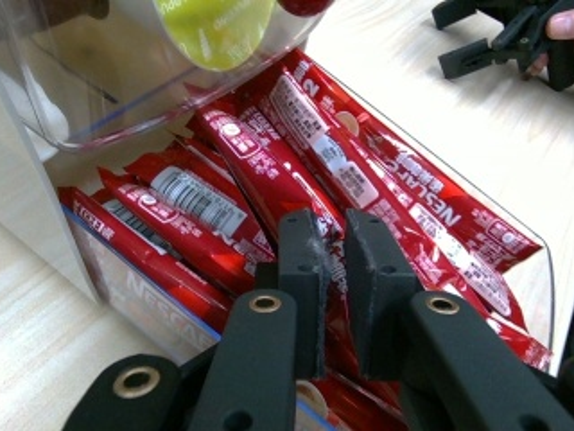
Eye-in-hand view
The estimated depth of the yellow-green capsule at (x=210, y=35) from the camera is 10 centimeters.
Of pixel (x=395, y=351) and pixel (x=72, y=209), the more distant from the viewpoint is pixel (x=72, y=209).
By my estimate, pixel (x=221, y=198) is 14 centimeters from the camera.
Looking through the camera, pixel (x=255, y=67) is about 12 centimeters away.
Between pixel (x=296, y=275) and pixel (x=85, y=324), the one that lies farther from the camera is pixel (x=85, y=324).
Relative to the camera, pixel (x=418, y=320) sits at a depth of 7 centimeters.
